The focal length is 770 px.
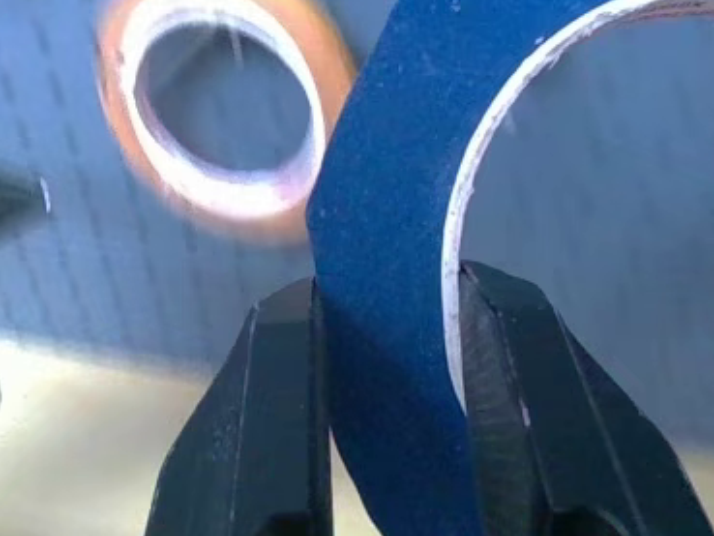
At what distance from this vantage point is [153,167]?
0.289m

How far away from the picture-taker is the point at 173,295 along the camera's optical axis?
367mm

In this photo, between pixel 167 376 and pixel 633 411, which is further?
pixel 167 376

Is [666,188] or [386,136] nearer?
[386,136]

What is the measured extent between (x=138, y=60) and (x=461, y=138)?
0.199 m

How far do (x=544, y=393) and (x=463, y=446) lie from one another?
27 mm

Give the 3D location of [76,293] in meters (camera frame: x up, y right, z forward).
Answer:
(-0.013, -0.142, 0.383)

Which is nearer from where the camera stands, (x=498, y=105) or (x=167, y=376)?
(x=498, y=105)

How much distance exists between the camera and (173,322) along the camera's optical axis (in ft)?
1.249

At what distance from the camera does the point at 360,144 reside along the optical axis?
100 millimetres

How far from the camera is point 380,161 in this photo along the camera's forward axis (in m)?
0.099

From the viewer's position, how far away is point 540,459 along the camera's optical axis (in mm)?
68

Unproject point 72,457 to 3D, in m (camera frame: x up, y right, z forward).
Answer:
(-0.092, -0.138, 0.368)

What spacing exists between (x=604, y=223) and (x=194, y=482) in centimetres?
24.7

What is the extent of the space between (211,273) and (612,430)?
296 millimetres

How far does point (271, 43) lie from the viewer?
0.812ft

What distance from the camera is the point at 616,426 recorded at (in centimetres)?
7.1

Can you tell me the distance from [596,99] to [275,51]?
110mm

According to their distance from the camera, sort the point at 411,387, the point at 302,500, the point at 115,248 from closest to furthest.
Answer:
the point at 302,500 < the point at 411,387 < the point at 115,248

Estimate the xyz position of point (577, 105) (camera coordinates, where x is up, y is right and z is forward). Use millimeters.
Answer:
(55, 75, 260)

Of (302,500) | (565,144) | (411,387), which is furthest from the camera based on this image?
(565,144)

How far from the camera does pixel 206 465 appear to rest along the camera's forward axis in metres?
0.068

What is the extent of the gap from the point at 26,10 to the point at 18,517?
8.87 inches
